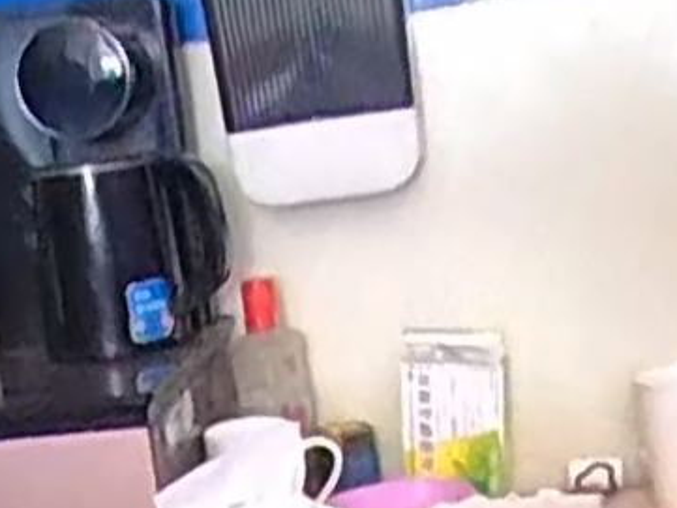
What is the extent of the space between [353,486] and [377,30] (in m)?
0.404

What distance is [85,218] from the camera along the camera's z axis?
1128mm

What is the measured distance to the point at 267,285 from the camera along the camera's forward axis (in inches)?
46.43

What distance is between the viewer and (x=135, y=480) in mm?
954

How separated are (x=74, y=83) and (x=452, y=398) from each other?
427mm

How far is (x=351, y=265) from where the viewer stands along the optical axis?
1212 millimetres

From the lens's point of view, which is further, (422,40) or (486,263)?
(486,263)

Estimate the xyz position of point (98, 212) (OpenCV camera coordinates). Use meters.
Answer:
(-0.200, -0.034, 1.125)

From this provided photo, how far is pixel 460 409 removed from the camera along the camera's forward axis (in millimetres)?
1206

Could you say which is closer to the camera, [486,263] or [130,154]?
[130,154]

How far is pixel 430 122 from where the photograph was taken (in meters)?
1.163

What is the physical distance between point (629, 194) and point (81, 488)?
570 millimetres

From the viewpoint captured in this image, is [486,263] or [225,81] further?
[486,263]

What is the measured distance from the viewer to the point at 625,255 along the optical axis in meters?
1.309

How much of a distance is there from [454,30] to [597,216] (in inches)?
9.72

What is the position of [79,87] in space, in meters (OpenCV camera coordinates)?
(-0.216, -0.140, 1.128)

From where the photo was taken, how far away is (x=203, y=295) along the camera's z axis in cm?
115.5

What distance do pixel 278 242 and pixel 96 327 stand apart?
175mm

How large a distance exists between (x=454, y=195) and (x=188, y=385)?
0.286m

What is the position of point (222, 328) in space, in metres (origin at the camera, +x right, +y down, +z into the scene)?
(-0.104, 0.067, 1.205)

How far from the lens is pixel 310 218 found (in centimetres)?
117.6
